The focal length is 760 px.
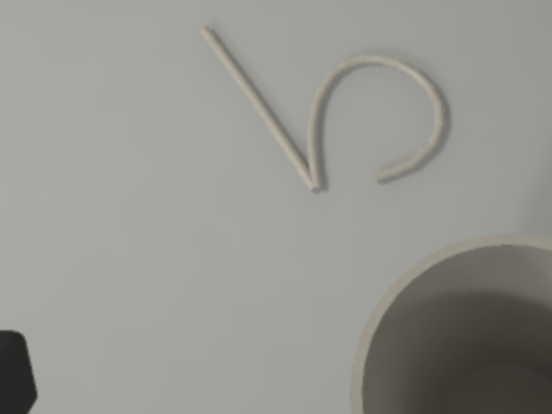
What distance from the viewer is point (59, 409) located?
33.5cm

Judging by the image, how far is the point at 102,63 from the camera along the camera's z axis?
397 mm

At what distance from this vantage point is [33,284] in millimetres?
360

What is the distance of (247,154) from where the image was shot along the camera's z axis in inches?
14.00

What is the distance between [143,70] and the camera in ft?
1.275

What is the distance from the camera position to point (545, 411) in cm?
27.7

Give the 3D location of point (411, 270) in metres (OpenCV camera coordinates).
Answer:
(0.035, 0.016, 0.197)

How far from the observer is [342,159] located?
342 mm

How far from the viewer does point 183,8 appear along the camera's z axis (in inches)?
15.63

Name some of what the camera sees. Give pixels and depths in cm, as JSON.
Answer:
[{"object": "cup", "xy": [517, 404], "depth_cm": 28.1}]
